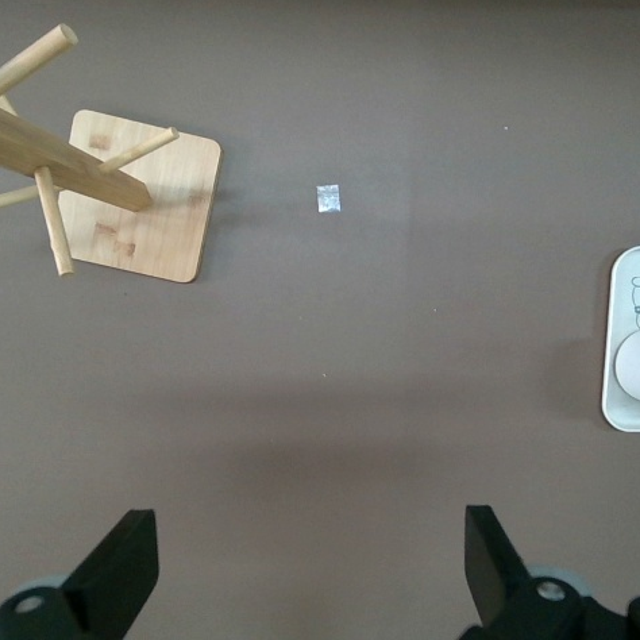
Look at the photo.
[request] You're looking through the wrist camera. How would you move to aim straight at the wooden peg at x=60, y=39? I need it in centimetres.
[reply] 12.6 cm to the left; 18.8 cm up
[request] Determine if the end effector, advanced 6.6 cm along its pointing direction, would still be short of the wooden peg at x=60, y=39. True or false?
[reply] True
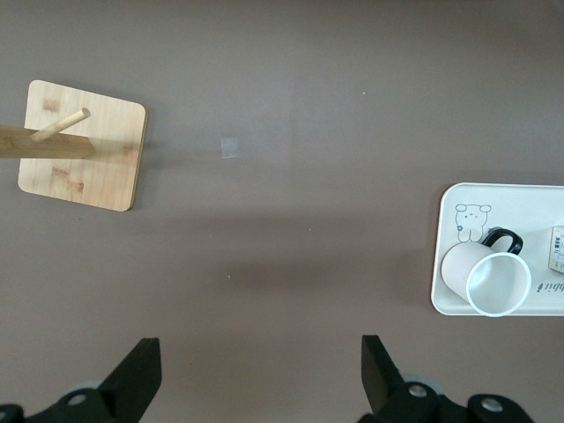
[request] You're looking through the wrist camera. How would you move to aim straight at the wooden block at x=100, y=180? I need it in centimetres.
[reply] 25.9 cm to the left; 8.4 cm up
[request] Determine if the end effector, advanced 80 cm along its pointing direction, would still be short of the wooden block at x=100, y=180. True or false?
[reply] False
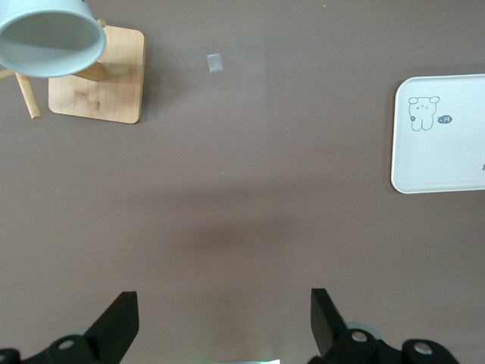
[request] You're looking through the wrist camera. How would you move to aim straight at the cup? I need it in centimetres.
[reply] 19.5 cm to the left; 20.4 cm up
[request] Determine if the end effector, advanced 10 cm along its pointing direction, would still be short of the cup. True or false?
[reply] True
